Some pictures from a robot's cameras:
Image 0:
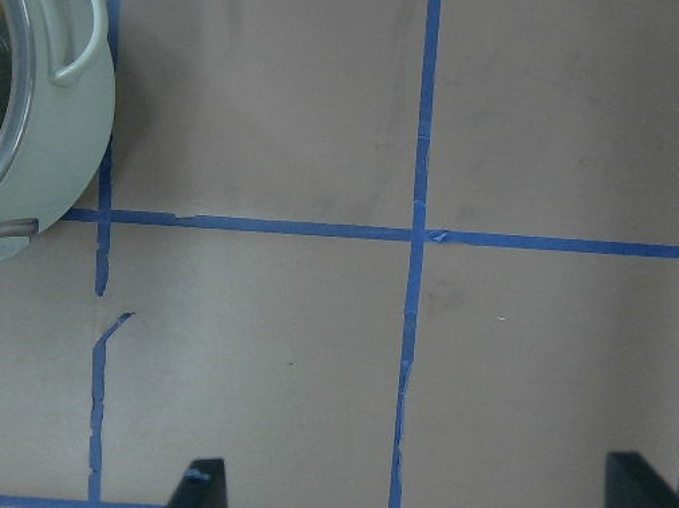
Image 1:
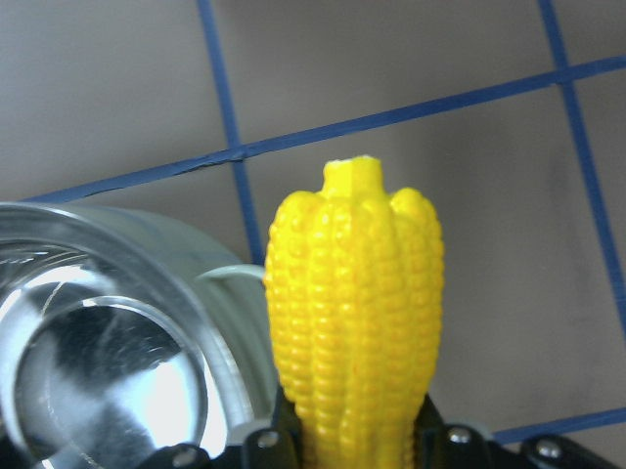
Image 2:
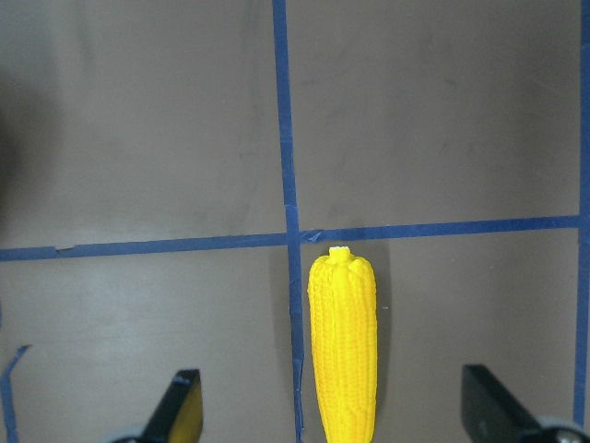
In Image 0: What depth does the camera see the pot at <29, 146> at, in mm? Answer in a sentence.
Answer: The z-distance from the camera to the pot at <29, 146> is 363 mm.
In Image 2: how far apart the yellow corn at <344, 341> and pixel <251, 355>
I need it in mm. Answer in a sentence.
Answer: The yellow corn at <344, 341> and pixel <251, 355> sit about 88 mm from each other.
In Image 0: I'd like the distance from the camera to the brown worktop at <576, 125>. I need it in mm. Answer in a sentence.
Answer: From the lens, the brown worktop at <576, 125> is about 477 mm away.
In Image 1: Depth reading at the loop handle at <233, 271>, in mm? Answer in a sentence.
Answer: From the lens, the loop handle at <233, 271> is about 214 mm away.
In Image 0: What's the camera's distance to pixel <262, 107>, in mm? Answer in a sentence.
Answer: In camera coordinates, pixel <262, 107> has a depth of 481 mm.
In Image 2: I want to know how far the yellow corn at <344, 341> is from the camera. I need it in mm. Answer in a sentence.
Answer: The yellow corn at <344, 341> has a depth from the camera of 316 mm.
